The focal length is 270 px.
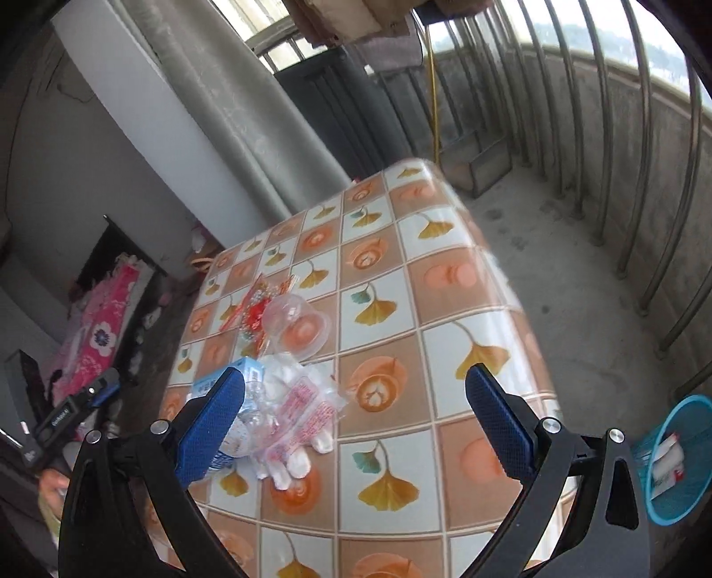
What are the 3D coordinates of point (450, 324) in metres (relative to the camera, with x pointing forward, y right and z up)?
(0.261, 0.097, -0.031)

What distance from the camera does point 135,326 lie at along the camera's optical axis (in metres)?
1.897

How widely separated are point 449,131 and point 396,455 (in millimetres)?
1640

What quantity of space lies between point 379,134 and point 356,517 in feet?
3.273

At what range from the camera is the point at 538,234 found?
0.816 m

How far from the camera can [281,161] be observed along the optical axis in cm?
83.9

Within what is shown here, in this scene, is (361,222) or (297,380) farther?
(361,222)

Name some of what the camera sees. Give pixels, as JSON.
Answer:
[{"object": "blue mesh bin", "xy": [681, 458]}]

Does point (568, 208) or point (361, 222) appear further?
point (568, 208)

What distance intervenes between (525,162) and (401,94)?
75.3 centimetres

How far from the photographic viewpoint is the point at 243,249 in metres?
0.639

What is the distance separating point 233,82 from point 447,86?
1.116m

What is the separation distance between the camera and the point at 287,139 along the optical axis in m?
0.789

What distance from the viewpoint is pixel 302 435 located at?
0.248m

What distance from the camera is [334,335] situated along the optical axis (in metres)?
0.331

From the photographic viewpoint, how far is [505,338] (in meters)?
0.229

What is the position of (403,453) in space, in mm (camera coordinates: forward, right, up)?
(206, 43, -139)

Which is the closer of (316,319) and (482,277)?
(482,277)
